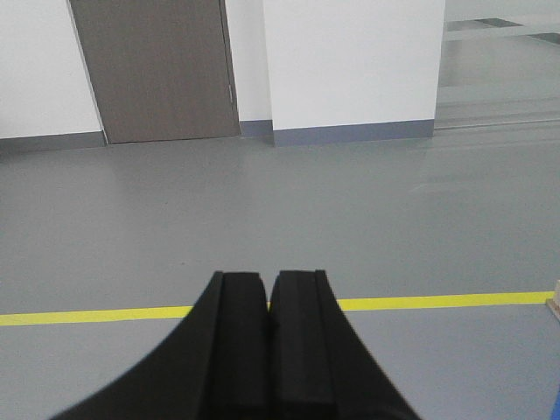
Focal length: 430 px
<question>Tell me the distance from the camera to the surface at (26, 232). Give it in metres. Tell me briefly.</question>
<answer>Somewhere near 1.92 meters.</answer>
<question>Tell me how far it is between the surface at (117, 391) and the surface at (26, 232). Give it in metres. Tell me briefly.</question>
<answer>approx 2.12 meters</answer>
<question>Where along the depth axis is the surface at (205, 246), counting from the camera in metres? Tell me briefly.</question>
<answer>Roughly 1.70 meters.</answer>
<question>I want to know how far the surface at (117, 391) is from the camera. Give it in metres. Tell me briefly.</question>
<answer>Roughly 0.09 meters.</answer>
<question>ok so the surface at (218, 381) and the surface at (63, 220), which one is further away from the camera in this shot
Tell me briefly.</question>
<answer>That's the surface at (63, 220).</answer>
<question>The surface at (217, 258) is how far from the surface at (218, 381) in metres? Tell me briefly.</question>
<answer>~1.55 meters</answer>
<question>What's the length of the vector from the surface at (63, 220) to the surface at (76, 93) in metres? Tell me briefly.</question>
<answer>Roughly 1.06 meters in a straight line.</answer>
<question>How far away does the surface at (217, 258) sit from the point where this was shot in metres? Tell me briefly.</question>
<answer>Approximately 1.62 meters.</answer>
